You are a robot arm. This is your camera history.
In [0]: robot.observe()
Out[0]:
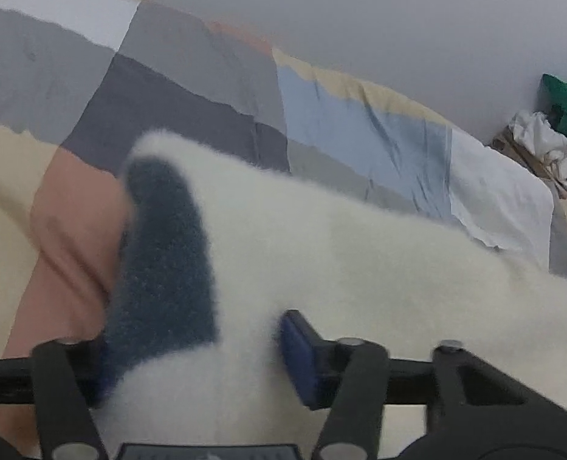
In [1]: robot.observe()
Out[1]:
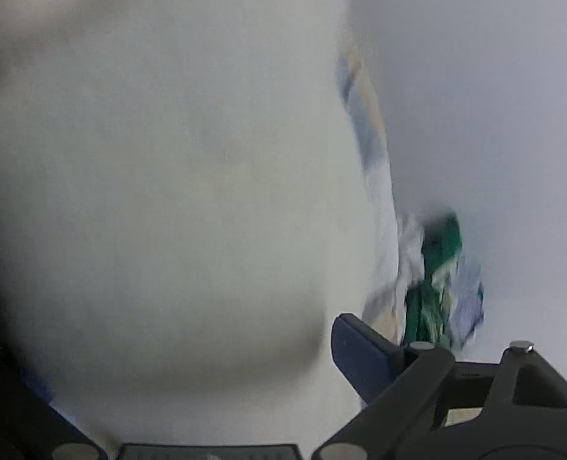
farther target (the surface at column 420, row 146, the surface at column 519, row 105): The surface at column 420, row 146.
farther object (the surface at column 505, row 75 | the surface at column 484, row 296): The surface at column 484, row 296.
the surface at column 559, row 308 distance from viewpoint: 152.1cm.
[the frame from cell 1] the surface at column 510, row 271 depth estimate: 146.4cm.
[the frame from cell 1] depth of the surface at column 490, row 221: 135.1cm.
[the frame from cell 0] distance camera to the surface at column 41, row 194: 22.5cm.
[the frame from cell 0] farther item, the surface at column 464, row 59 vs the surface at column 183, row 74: The surface at column 464, row 59.
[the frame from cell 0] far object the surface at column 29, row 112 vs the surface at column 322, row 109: The surface at column 322, row 109.
